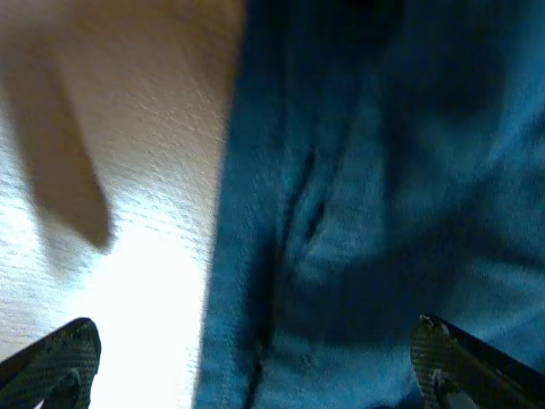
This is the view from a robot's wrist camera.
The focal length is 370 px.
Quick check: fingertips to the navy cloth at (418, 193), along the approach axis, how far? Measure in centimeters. 4.8 centimeters
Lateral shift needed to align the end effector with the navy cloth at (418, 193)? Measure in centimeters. Right 5.8 centimeters
